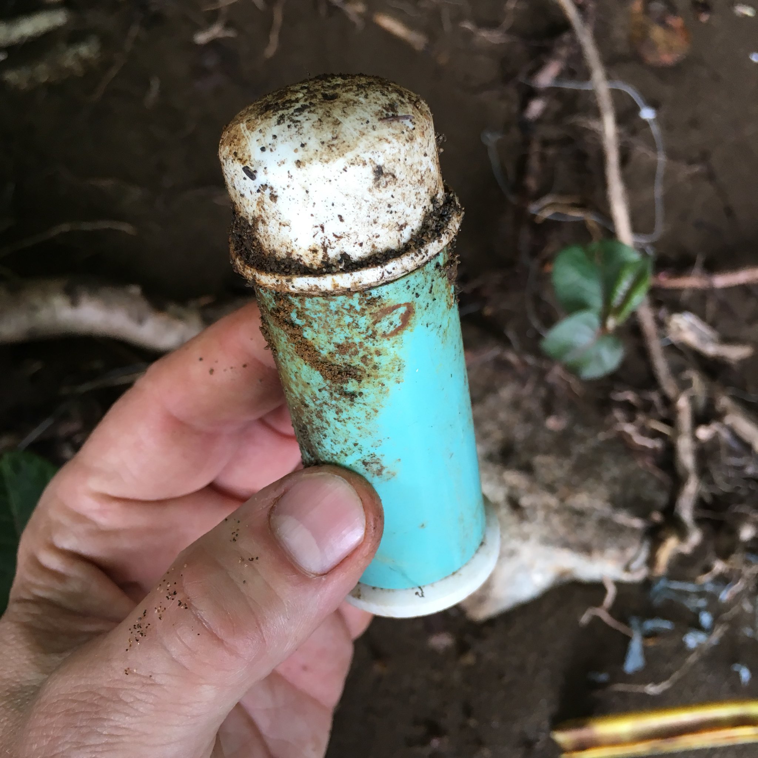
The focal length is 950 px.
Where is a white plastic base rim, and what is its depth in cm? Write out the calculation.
Location: (439, 588)
Opposite edges: (374, 614), (499, 549)
Span in pixels = √((499 − 374)² + (614 − 549)²) = 141 px
True span ≈ 2.9 cm
Depth = focal length × true span / span in pixels = 950 × 2.9 / 141 = 19.5 cm
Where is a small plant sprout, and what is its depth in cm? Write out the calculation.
Location: (595, 305)
Opposite edges: (575, 373), (613, 240)
Span in pixels = √((613 − 575)² + (373 − 240)²) = 138 px
True span ≈ 4.1 cm
Depth = focal length × true span / span in pixels = 950 × 4.1 / 138 = 28.2 cm
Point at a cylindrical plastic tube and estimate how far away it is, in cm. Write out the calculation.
Location: (368, 319)
Opposite edges: (307, 84), (439, 607)
Span in pixels = √((439 − 307)² + (607 − 84)²) = 539 px
True span ≈ 9.0 cm
Depth = focal length × true span / span in pixels = 950 × 9.0 / 539 = 15.9 cm
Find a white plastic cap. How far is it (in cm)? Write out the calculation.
Location: (335, 185)
Opposite edges: (232, 199), (437, 172)
Span in pixels = √((437 − 232)² + (199 − 172)²) = 207 px
True span ≈ 3.2 cm
Depth = focal length × true span / span in pixels = 950 × 3.2 / 207 = 14.7 cm
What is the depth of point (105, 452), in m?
0.22
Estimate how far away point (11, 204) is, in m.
0.34
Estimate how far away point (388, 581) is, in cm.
19.2
